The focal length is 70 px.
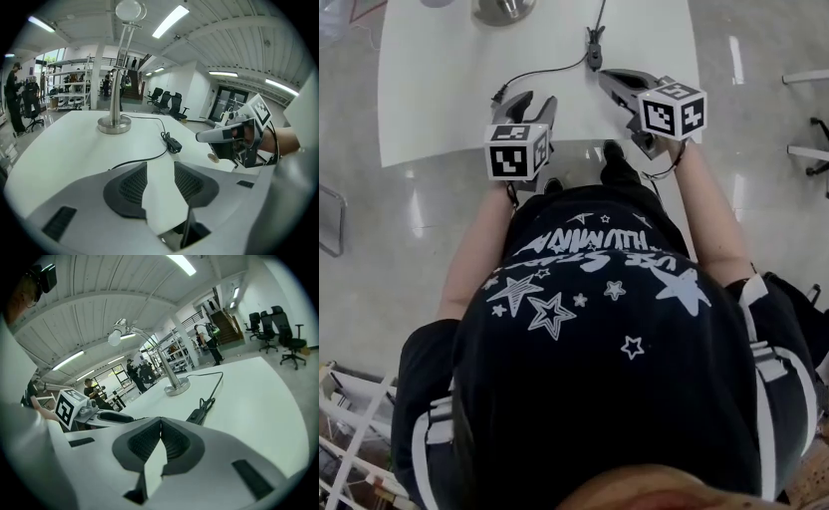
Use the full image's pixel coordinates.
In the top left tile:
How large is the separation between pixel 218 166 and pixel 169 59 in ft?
13.325

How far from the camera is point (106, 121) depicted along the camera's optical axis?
280 mm

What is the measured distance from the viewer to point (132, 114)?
1.645 ft

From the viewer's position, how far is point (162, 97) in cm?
338.1

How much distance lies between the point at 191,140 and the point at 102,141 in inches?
15.22

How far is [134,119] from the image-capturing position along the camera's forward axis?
1.417 ft

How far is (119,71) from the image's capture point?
8.57 inches

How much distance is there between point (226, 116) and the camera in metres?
1.119

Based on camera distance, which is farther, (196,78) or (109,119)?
(196,78)

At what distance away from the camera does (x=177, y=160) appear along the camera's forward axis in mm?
225

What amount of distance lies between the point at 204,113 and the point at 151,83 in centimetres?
480.4

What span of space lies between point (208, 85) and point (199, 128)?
235.7 cm

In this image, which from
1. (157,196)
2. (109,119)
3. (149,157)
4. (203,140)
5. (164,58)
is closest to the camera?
(157,196)

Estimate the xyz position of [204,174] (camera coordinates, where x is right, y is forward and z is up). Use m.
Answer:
(0.049, 0.067, -0.052)

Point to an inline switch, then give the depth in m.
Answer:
[174,145], 0.237 m

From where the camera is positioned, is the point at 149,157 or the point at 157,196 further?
the point at 149,157

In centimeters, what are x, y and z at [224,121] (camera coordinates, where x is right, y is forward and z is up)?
(122.3, 117.4, 9.1)

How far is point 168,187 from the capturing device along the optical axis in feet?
0.471
